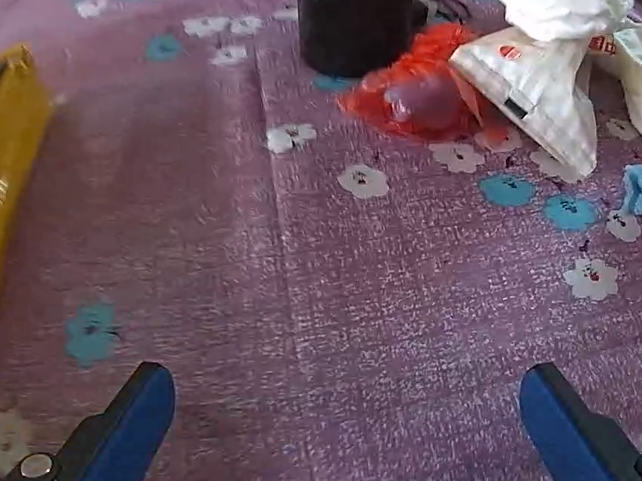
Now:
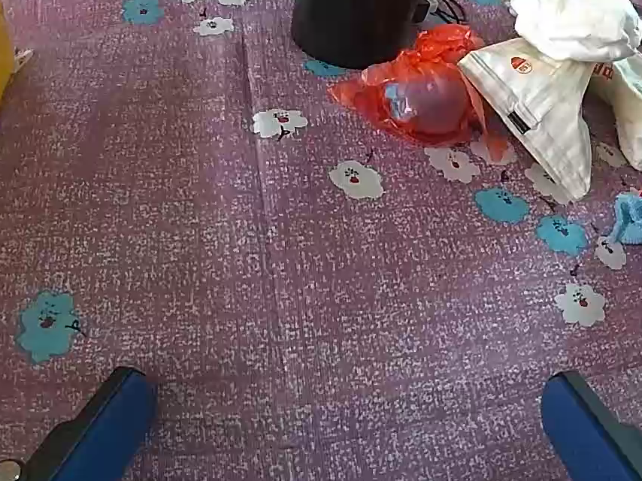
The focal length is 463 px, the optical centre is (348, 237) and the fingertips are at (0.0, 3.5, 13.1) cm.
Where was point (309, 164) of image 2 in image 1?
[318, 172]
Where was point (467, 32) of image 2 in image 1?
[458, 29]
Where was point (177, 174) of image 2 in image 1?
[200, 193]
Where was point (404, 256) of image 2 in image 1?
[409, 247]
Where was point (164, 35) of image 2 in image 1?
[183, 69]
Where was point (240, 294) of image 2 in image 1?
[257, 293]
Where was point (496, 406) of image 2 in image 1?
[502, 383]
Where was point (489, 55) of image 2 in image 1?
[478, 48]
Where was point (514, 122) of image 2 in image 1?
[510, 109]
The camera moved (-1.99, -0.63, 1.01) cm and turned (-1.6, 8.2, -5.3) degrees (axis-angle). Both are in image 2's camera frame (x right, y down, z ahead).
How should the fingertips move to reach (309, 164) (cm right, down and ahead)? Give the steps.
Match in image 1: (318, 172)
Lens distortion: small
Corrected for the turn = (318, 172) rotated by (1.6, -8.2, 5.3) degrees = (257, 152)
Parallax in x = 257 − 309 = -52 px
Pixels from centre = 257 − 348 = -91 px
Depth = (focal length × move right − pixels from centre × move ahead) / parallax = (463 × (-1.99) − (-91) × 1.01) / (-52) = (-921.37 − (-91.91)) / (-52) = -829.46 / (-52) = 16.0 cm
Right of the camera = (x − centre x) × depth / focal length = (309 − 348) × 16.0 / 463 = -1.3 cm
Down from the camera = (y − centre y) × depth / focal length = (164 − 237) × 16.0 / 463 = -2.5 cm
From the fingertips = (right, down, depth) − fingertips = (-1.3, -2.5, 16.0) − (0.0, 3.5, 13.1) = (-1.3, -6.0, 2.9) cm
Is that point where the fingertips would close? no
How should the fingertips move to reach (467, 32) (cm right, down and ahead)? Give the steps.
Match in image 1: (458, 29)
Lens distortion: large, but it mostly cancels out here
Corrected for the turn = (458, 29) rotated by (1.6, -8.2, 5.3) degrees = (410, 27)
Parallax in x = 410 − 467 = -57 px
Pixels from centre = 410 − 348 = 62 px
Depth = (focal length × move right − pixels from centre × move ahead) / parallax = (463 × (-1.99) − 62 × 1.01) / (-57) = (-921.37 − 62.62) / (-57) = -983.99 / (-57) = 17.3 cm
Right of the camera ≈ 4.9 cm
Down from the camera ≈ -8.4 cm
From the fingertips = (right, down, depth) − fingertips = (4.9, -8.4, 17.3) − (0.0, 3.5, 13.1) = (4.9, -11.9, 4.2) cm
Is that point where the fingertips would close? no
